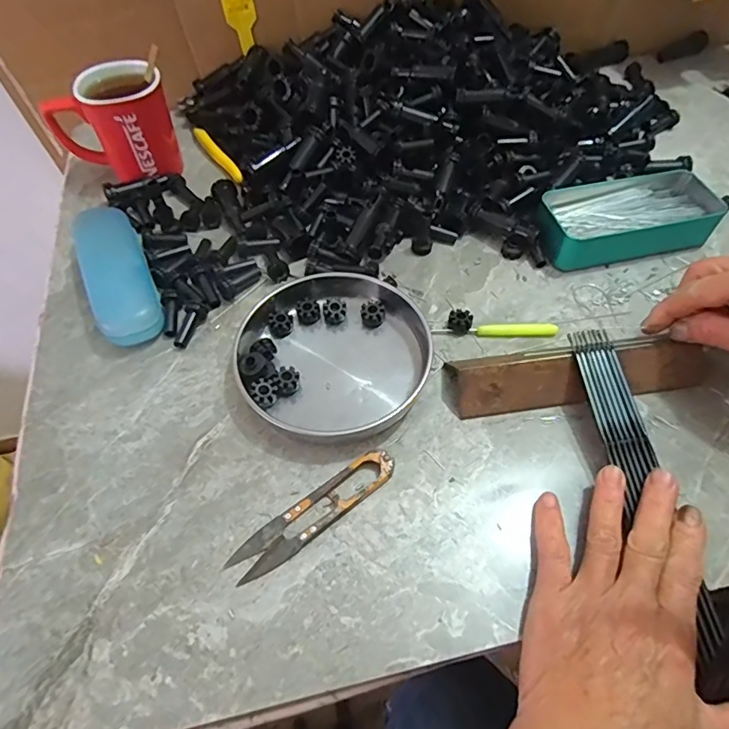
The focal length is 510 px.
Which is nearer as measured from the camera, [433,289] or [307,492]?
[307,492]

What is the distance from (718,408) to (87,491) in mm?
449

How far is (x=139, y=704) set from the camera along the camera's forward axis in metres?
0.27

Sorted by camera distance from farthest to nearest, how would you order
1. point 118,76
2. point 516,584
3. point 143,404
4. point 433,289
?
point 118,76 > point 433,289 > point 143,404 > point 516,584

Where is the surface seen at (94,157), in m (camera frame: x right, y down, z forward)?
(-0.271, -0.207, 0.513)

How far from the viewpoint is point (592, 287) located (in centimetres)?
44.1

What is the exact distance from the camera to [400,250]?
1.542 feet

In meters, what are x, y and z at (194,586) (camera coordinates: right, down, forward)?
(-0.101, 0.131, 0.303)

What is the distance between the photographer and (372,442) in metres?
0.35

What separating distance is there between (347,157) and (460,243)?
13.6cm

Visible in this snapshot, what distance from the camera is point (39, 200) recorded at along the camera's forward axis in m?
0.94

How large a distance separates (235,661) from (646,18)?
2.903 feet

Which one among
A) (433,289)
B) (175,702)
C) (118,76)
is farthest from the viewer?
(118,76)

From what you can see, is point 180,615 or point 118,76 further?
point 118,76

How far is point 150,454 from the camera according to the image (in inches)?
13.90

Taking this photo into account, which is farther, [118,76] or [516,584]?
[118,76]

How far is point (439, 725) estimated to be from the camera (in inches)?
16.71

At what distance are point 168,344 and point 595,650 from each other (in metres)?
0.35

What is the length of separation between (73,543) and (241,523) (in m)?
0.10

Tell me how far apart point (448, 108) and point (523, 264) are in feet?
0.60

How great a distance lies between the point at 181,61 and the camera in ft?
1.95

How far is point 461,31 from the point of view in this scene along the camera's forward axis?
530mm

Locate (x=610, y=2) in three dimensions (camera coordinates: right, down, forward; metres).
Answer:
(0.328, -0.481, 0.681)
